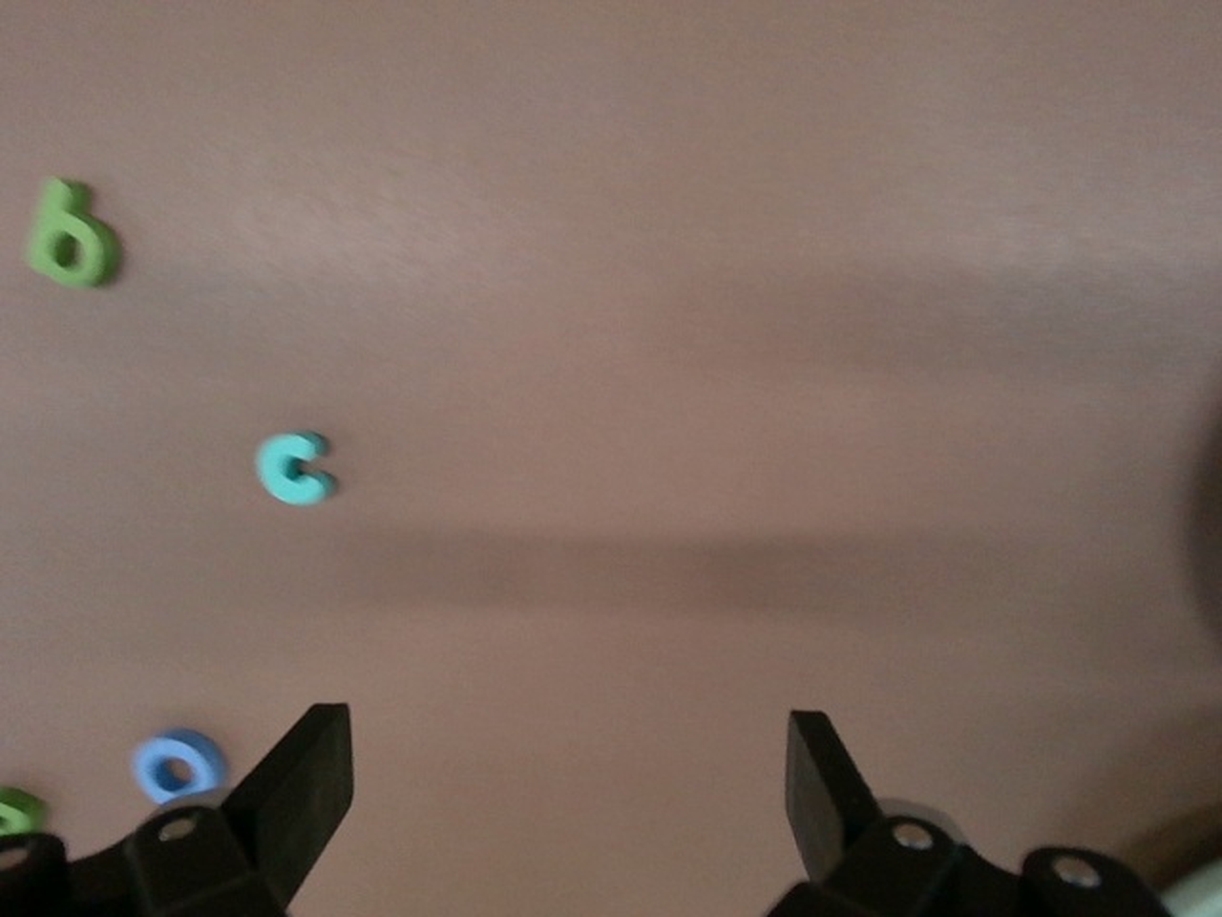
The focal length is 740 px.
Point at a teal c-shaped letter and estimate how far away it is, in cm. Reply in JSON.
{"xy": [291, 482], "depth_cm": 25.9}
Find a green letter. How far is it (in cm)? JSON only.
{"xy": [73, 247], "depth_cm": 25.2}
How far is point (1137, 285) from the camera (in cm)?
23.0
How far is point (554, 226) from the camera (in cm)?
23.9
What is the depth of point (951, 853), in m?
0.101
